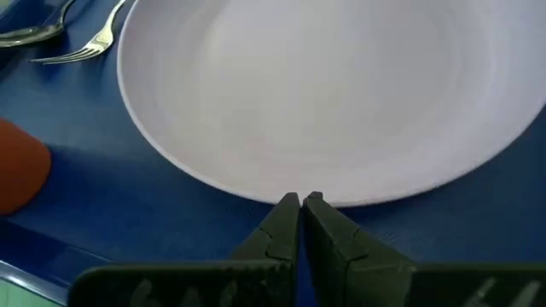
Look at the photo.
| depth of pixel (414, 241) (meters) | 0.136 |
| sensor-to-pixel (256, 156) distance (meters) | 0.167 |
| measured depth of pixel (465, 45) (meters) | 0.174 |
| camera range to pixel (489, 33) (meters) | 0.166 |
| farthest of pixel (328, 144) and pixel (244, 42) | pixel (244, 42) |
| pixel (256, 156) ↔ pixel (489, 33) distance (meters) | 0.160 |
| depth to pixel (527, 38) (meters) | 0.145 |
